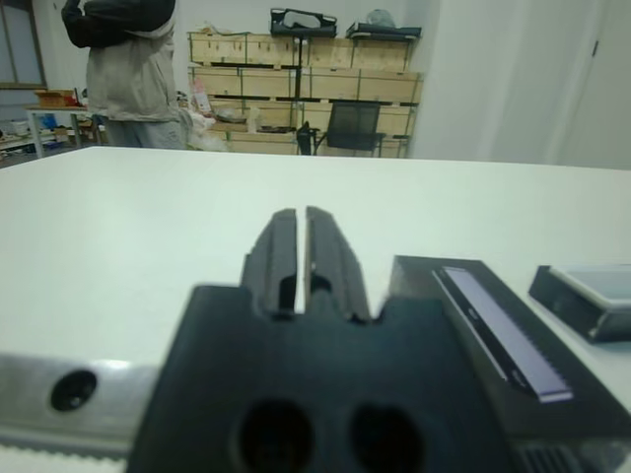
**Question:** Give the depth of point (620, 307) relative to the camera.
**Answer:** Roughly 12.4 centimeters.

**Question:** how far point (469, 297) from point (620, 307)
**Answer:** Roughly 7.1 centimeters.

**Question:** I'd like the distance from the camera to point (469, 297).
**Answer:** Roughly 12.4 centimeters.

